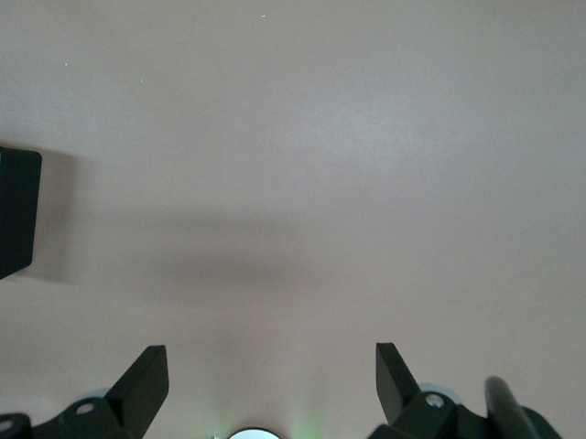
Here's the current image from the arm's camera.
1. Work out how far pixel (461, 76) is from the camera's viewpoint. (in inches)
23.7 inches.
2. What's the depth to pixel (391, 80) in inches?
About 24.0 inches from the camera.
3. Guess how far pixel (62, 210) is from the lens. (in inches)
Roughly 26.2 inches from the viewpoint.
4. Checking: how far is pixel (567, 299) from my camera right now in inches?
Depth: 25.7 inches.
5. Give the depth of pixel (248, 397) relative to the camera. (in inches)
Estimated at 27.9 inches.
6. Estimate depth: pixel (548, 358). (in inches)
Depth: 26.4 inches.
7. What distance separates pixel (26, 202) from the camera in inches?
24.5 inches.
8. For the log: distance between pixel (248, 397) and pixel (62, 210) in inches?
They're about 20.2 inches apart.
